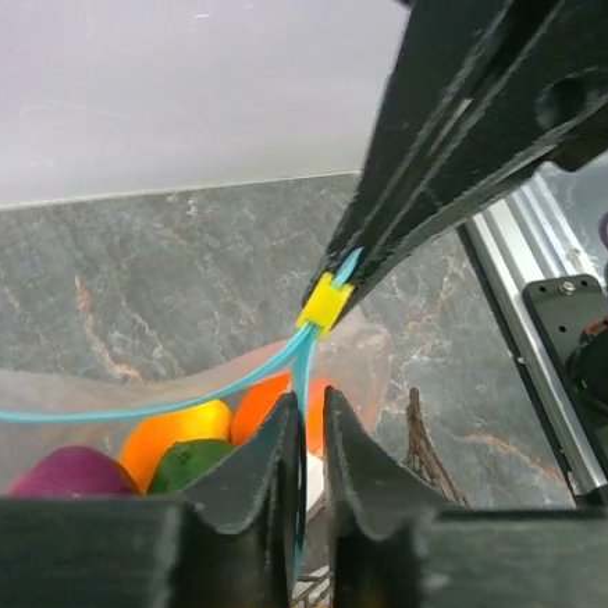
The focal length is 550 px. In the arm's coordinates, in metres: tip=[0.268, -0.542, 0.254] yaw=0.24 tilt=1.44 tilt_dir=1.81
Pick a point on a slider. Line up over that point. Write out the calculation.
Slider: pixel (326, 301)
Spot straight below the gripper: (306, 561)
Error right in the picture ≈ 0.003 m
Error up in the picture ≈ 0.013 m
Picture right, in the arm's axes = (cos(yaw), sin(yaw)) = (cos(0.24), sin(0.24)) = (0.971, 0.238)
Picture up, in the arm's axes = (-sin(yaw), cos(yaw)) = (-0.238, 0.971)
Move = error right · picture right + error up · picture up = 0.003 · (0.971, 0.238) + 0.013 · (-0.238, 0.971) = (0.000, 0.013) m
Goal = tip + move = (0.268, -0.542) + (0.000, 0.013) = (0.268, -0.529) m
Length of the move = √(0.000² + 0.013²) = 0.013 m
Lined up before moving (within 0.02 m)? 0.013 < 0.02, so yes
